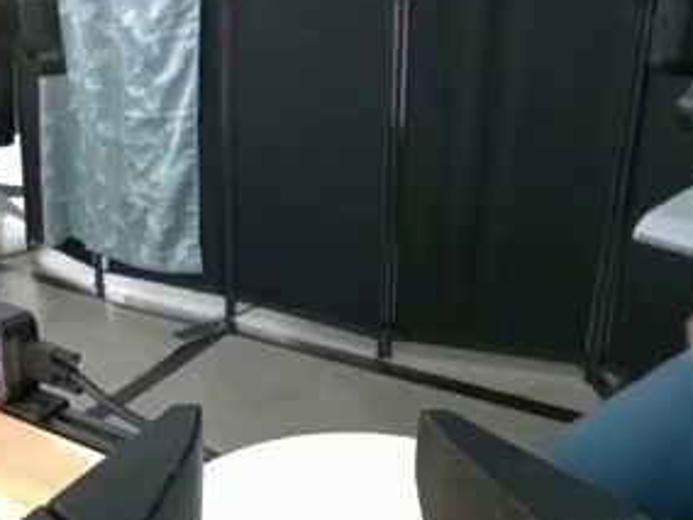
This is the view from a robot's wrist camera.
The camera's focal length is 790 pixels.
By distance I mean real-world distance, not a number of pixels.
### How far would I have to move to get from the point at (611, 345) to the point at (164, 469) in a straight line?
around 6.8 feet

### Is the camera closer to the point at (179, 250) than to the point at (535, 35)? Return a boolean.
false

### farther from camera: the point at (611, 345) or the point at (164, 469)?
the point at (611, 345)

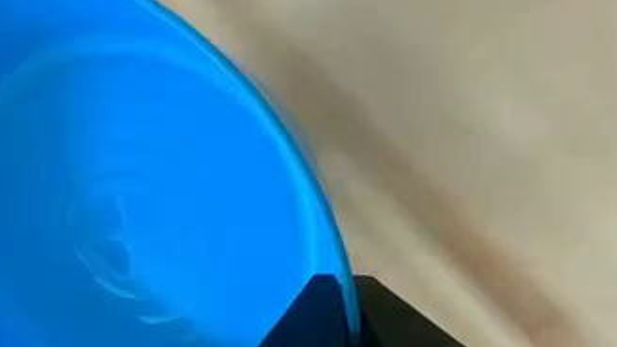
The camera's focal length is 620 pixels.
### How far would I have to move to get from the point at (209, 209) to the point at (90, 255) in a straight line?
around 0.1 feet

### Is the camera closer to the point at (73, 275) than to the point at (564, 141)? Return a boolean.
true

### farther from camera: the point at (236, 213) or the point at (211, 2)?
the point at (211, 2)

